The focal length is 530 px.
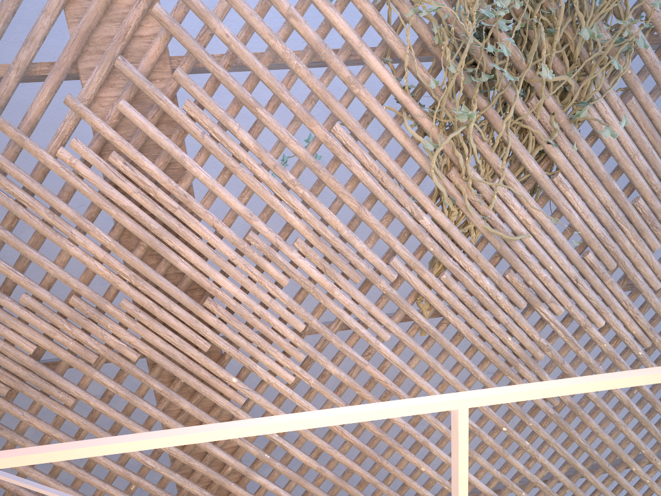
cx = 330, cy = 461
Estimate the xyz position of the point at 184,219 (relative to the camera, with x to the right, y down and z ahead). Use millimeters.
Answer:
(-426, -706, 1553)

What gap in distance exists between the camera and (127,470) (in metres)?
1.80

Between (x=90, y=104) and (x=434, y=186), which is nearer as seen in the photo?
(x=90, y=104)

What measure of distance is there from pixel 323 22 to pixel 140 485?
150cm

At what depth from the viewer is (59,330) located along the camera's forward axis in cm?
159

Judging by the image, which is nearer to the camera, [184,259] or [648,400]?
[184,259]

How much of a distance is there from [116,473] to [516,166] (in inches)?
66.0

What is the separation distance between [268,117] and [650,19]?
4.08 ft

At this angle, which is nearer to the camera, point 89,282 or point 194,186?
point 89,282

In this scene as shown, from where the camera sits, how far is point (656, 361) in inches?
86.1

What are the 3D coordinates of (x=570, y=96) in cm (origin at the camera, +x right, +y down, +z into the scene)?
(75, -114, 166)

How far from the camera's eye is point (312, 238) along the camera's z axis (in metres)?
1.65

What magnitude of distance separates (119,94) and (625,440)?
2.23 meters

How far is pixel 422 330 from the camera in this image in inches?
73.9

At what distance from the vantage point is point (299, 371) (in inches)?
70.6

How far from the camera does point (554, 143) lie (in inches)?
67.3

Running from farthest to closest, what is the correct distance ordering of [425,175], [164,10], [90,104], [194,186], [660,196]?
[194,186] > [660,196] > [425,175] > [90,104] > [164,10]

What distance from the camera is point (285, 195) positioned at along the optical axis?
1.58 meters

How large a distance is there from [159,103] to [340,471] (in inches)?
96.6

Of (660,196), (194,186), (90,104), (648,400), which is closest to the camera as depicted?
(90,104)

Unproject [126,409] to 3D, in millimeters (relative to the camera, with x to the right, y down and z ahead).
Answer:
(-682, -173, 1773)

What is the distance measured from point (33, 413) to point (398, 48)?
1.55 m

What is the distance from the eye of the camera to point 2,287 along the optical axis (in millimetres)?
1565
